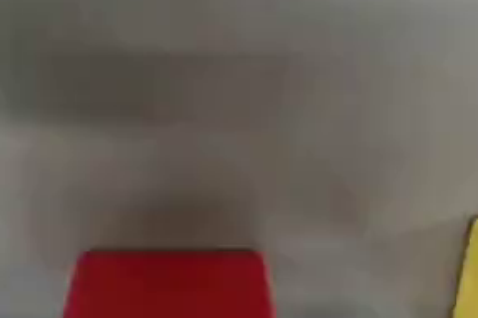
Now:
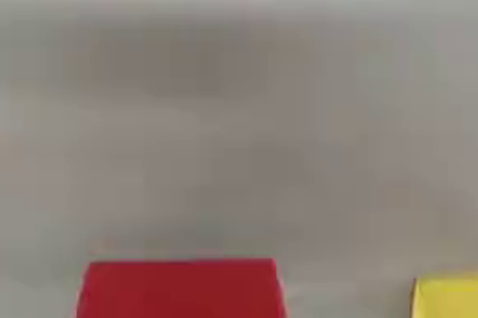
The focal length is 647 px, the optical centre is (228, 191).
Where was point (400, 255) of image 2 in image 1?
[454, 187]
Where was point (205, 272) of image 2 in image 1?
moved
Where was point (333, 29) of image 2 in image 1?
out of view
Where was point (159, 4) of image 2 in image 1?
out of view
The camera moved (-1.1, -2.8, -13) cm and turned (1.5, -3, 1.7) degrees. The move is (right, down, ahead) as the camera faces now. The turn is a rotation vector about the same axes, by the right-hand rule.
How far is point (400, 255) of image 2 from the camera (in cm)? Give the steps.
Same point in image 1: (454, 187)
Lens distortion: small
Without the rotation = (454, 187) rotated by (-1.5, 3, -1.7) degrees = (493, 197)
Disparity in x = 493 - 400 = 93 px
Pixels from centre = 493 - 228 = 265 px
Depth = (focal length * move right - pixels from centre * move ahead) / disparity = (647 * (-1.1) - 265 * (-13)) / 93 = (-711.7 - (-3445)) / 93 = 2733.3 / 93 = 29.4 cm
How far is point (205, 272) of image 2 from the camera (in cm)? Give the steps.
Same point in image 1: it moved, so can't triangulate
Depth ~ 15.3 cm
